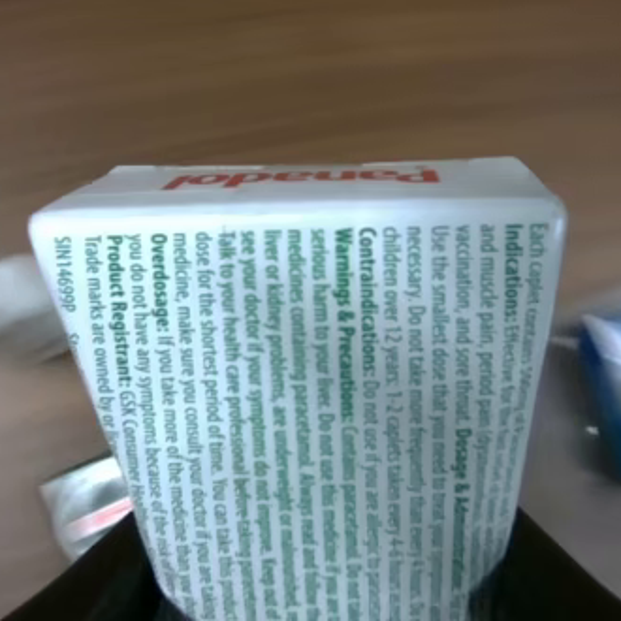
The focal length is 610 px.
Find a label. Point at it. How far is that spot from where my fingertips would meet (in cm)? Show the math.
Where the fingertips would meet: pixel (330, 499), depth ~ 9.5 cm
Label: pixel (309, 358), depth ~ 6.3 cm
Ahead = object depth - fingertip depth = 6.3 - 9.5 = -3.2 cm
Right of the fingertips ~ -0.2 cm
Down from the fingertips ~ -2.6 cm
Total distance = sqrt(ahead**2 + right**2 + down**2) = sqrt((-3.2)**2 + (-0.2)**2 + (-2.6)**2) = 4.1 cm
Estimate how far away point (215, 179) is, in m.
0.069
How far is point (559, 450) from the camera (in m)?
0.388
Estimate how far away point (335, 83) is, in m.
0.429
